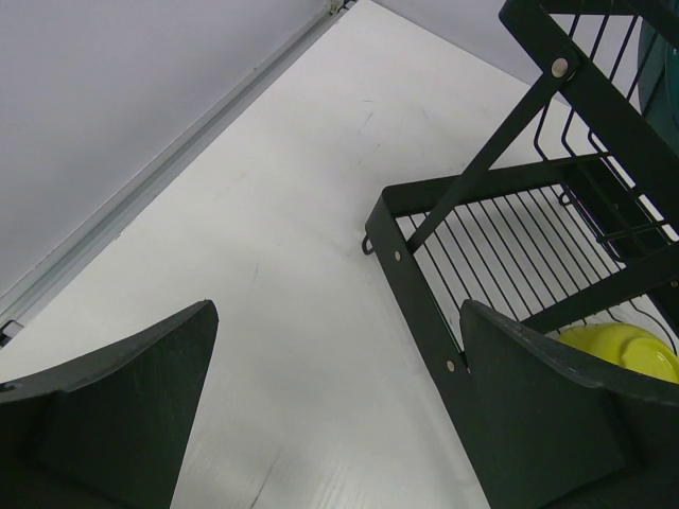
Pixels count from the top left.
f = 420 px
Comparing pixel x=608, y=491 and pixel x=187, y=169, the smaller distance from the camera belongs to pixel x=608, y=491.
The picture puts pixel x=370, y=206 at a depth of 43.6 cm.
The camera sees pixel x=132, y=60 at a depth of 35.6 cm.
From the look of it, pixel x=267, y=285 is 36.7 cm from the camera.
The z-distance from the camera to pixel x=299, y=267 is 38.2 cm.
